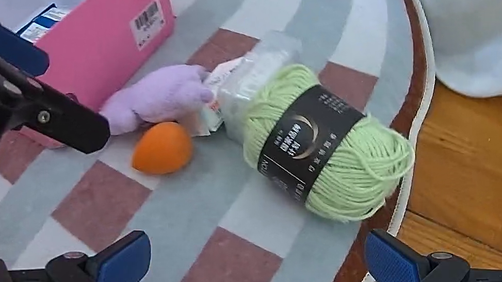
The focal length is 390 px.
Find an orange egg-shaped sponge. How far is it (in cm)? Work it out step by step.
Location: (163, 148)
Opposite edges: (155, 174), (173, 122)
Size in pixels = sqrt((173 - 155)**2 + (174 - 122)**2) = 55 px
Actual size ~ 4.5 cm
Distance = focal length * actual size / size in pixels = 390 * 4.5 / 55 = 31.9 cm
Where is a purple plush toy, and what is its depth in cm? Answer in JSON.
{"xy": [156, 98], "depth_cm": 30.0}
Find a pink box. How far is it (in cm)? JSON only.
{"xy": [114, 17], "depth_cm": 32.8}
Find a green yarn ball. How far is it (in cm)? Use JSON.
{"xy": [321, 152], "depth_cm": 24.2}
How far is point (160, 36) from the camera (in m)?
0.405
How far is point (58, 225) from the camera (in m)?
0.290
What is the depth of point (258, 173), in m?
0.310
